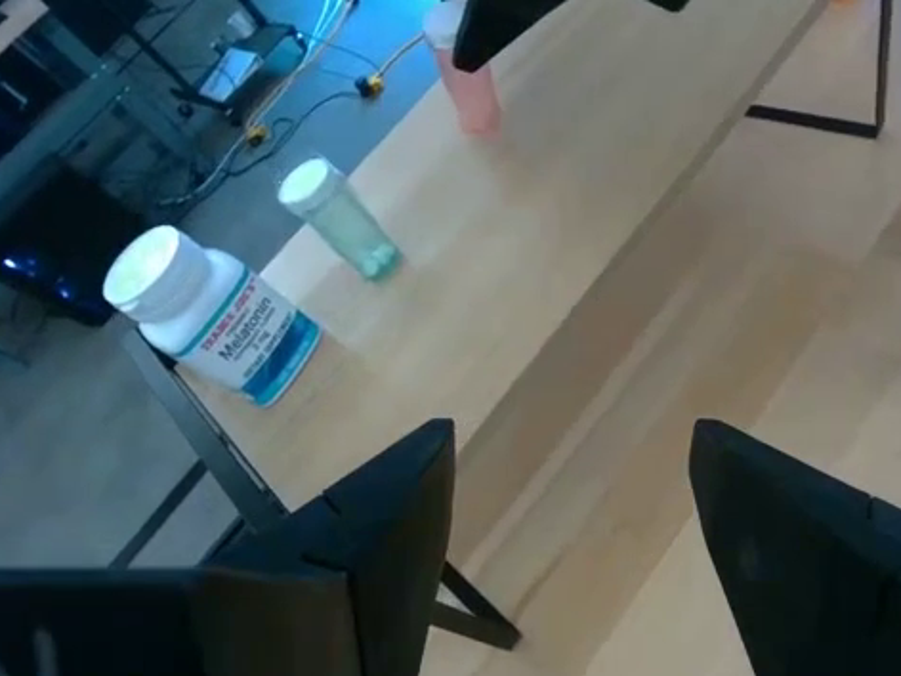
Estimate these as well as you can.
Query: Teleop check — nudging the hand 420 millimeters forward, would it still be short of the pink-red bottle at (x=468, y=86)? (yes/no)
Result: no
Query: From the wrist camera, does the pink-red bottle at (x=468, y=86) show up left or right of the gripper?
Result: left
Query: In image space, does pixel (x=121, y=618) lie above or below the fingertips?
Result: below
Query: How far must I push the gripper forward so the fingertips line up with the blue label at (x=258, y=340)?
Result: 16.8 centimeters
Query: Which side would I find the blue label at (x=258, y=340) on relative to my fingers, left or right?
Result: left
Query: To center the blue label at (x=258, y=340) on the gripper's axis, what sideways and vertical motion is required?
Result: left: 12.8 centimeters, down: 3.7 centimeters
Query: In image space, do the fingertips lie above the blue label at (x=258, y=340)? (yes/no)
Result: no
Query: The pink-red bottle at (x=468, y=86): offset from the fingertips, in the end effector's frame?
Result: left: 3.5 centimeters, up: 7.4 centimeters, forward: 23.8 centimeters
